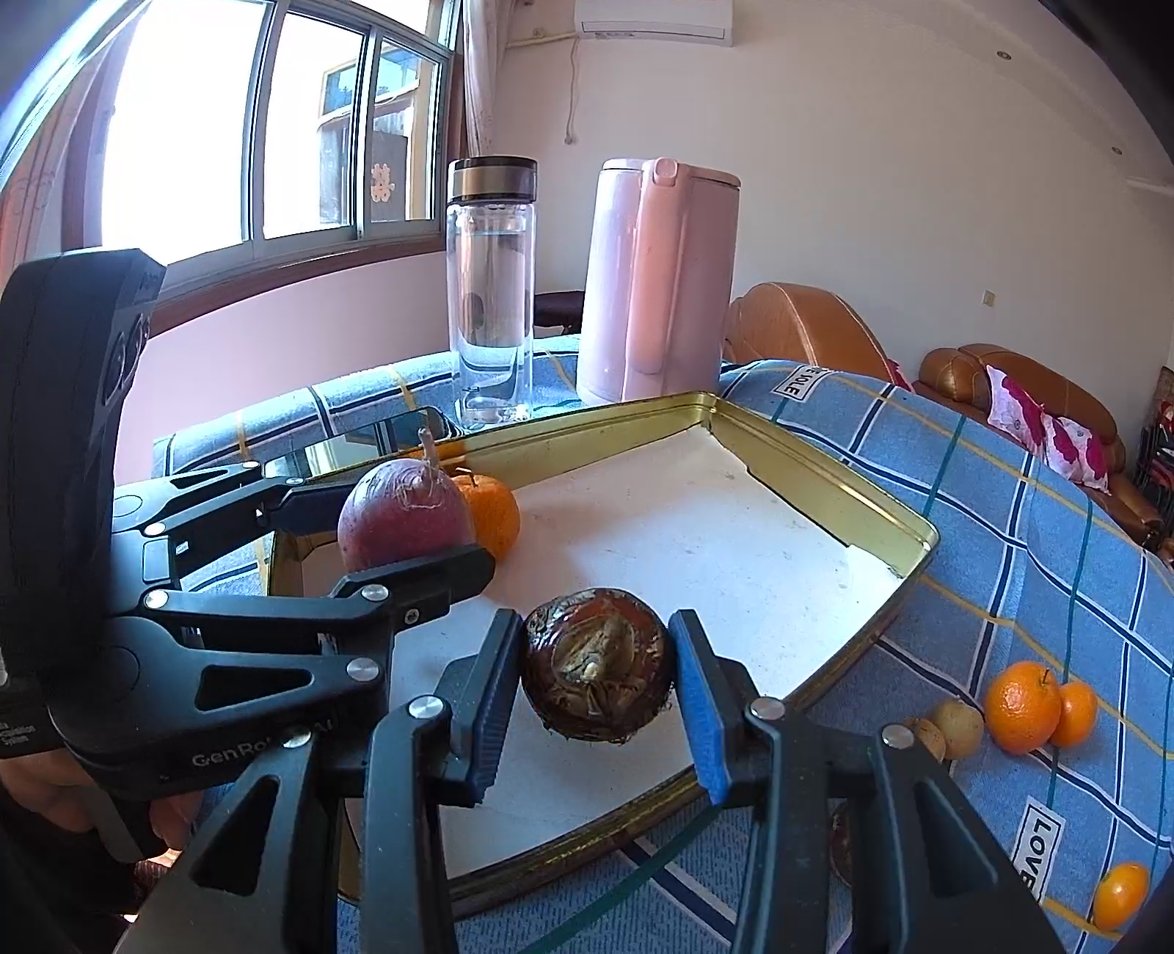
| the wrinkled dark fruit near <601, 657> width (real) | 4 cm |
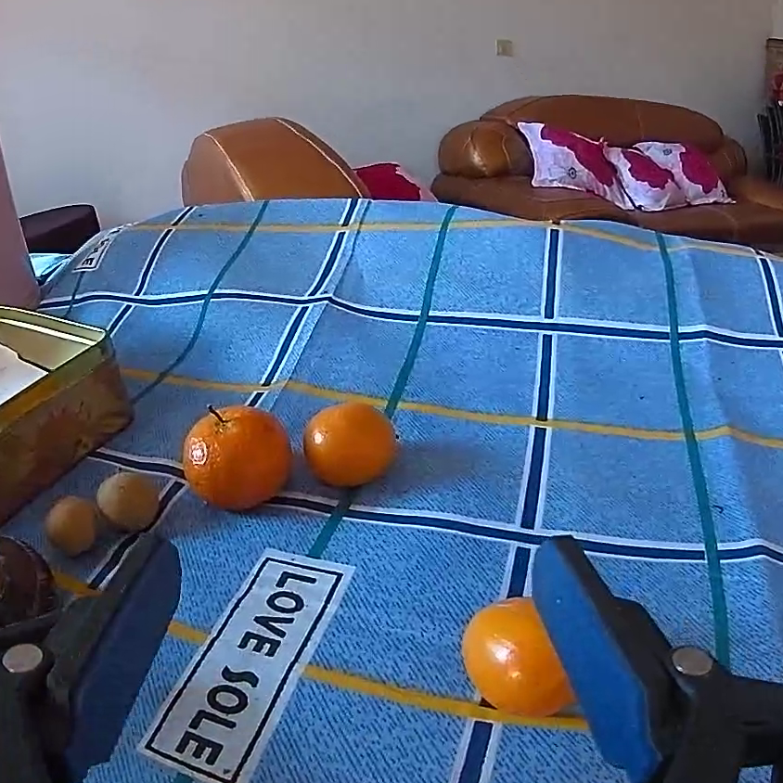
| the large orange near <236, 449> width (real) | 5 cm |
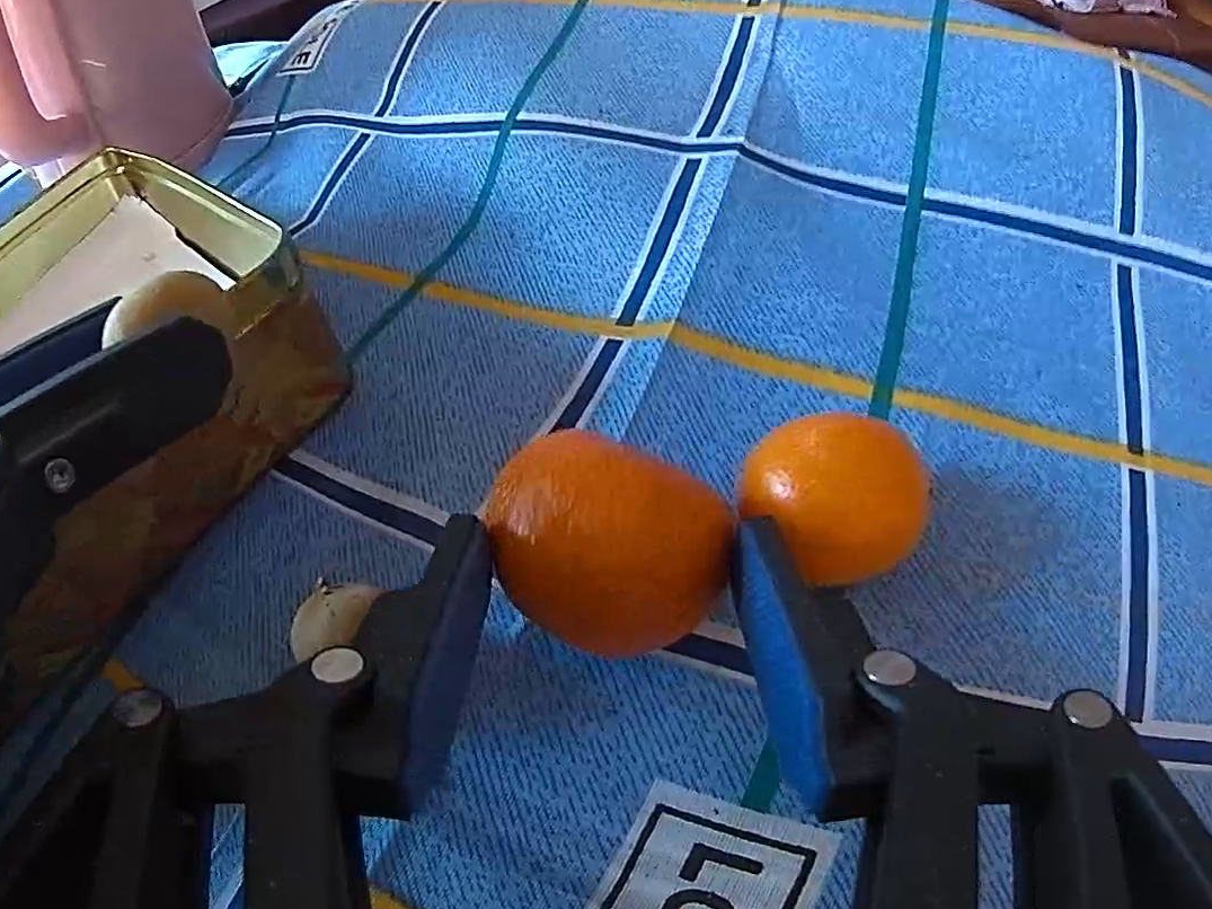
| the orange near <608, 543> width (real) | 4 cm |
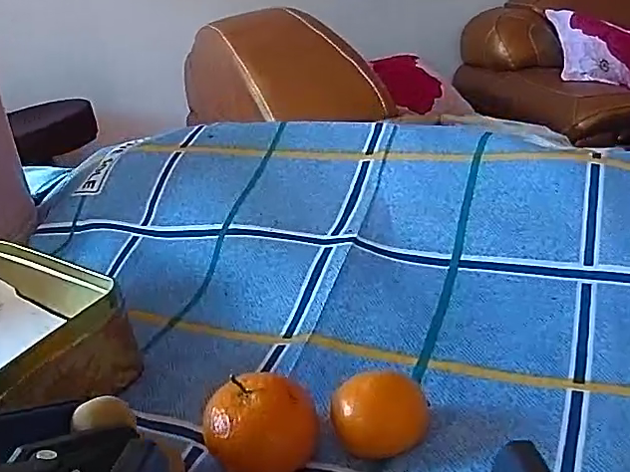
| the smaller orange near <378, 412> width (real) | 4 cm |
